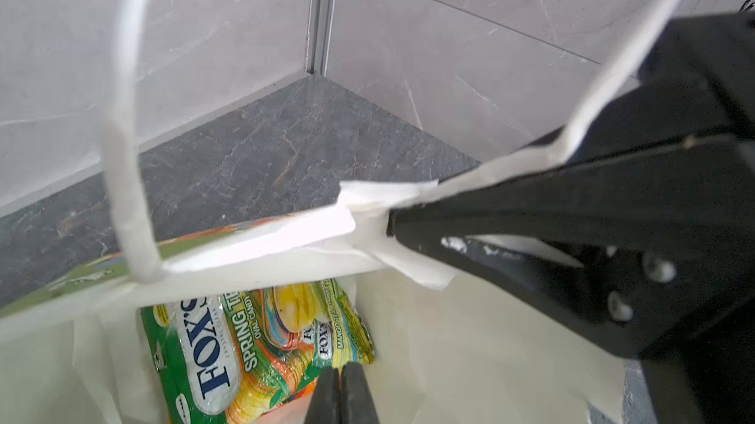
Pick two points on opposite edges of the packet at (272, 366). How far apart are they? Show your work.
Physical size ~ 16.7 cm
Endpoints: (162, 388), (372, 347)
Size in the image = sqrt((372 - 162)**2 + (388 - 347)**2) = 214 px
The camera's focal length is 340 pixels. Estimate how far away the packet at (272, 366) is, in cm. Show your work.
Depth = focal length * physical size / size in the image = 340 * 16.7 / 214 = 26.5 cm
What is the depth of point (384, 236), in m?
0.12
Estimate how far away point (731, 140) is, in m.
0.07
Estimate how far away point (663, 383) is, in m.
0.09
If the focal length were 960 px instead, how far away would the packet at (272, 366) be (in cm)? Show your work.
Depth = focal length * physical size / size in the image = 960 * 16.7 / 214 = 74.9 cm
